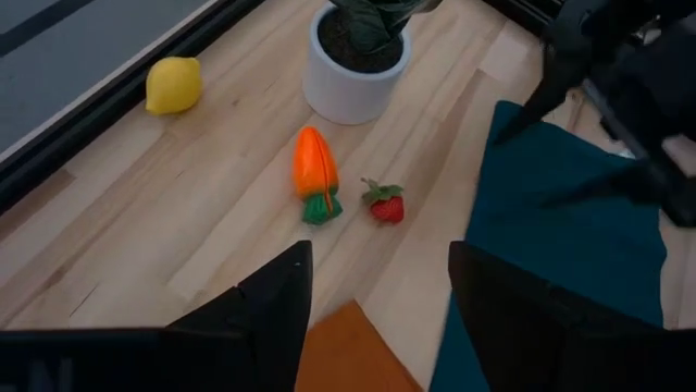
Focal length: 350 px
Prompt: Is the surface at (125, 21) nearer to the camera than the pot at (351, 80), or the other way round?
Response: The nearer one is the pot at (351, 80).

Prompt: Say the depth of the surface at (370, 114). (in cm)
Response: It's about 36 centimeters away.

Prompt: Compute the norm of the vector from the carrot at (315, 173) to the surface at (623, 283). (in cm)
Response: Roughly 34 centimeters.

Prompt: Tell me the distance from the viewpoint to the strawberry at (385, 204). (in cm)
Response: Roughly 32 centimeters from the viewpoint.

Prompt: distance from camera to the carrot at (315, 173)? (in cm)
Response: About 30 centimeters from the camera.

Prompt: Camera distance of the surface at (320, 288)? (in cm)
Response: Depth: 30 centimeters.

